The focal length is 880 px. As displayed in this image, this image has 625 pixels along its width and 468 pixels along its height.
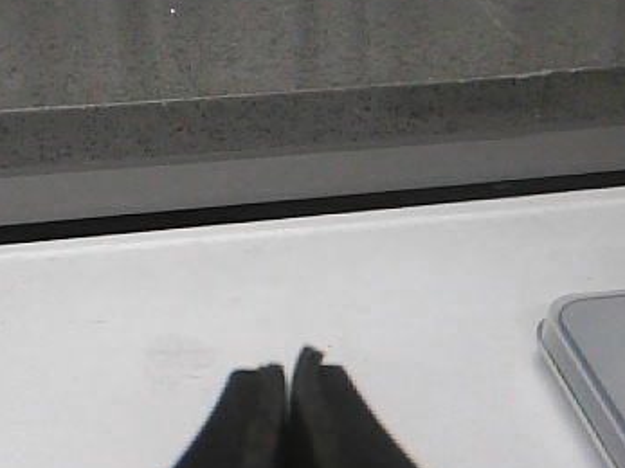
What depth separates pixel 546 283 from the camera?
547 millimetres

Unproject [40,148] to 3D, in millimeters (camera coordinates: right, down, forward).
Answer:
(-167, -53, 539)

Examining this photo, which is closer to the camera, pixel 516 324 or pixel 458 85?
pixel 516 324

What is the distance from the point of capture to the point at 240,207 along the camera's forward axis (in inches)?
23.83

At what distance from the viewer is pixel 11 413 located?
45.0 cm

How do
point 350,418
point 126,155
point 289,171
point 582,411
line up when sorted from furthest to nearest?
point 289,171 > point 126,155 > point 582,411 > point 350,418

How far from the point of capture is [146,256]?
0.565m

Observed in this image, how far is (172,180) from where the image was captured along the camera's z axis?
1.911 ft

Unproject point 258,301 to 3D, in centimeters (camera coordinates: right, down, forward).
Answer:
(-3.2, 4.1, 52.9)

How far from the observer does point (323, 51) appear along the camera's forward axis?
60.4 cm

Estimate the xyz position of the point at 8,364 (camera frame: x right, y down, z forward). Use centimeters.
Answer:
(-16.6, 7.1, 48.1)

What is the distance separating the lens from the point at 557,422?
1.483ft

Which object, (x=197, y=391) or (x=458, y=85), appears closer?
(x=197, y=391)

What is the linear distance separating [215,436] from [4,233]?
519 mm

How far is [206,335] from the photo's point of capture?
502 mm

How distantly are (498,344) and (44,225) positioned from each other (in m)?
0.303

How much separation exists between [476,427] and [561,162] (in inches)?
10.18

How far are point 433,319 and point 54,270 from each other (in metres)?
0.236

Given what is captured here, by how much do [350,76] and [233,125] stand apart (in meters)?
0.082

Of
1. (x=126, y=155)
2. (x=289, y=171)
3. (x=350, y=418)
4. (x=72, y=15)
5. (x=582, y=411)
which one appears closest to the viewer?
(x=350, y=418)

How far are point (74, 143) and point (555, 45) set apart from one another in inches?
13.00

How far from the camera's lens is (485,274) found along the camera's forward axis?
0.553 metres

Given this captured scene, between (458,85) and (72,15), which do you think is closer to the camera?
(458,85)
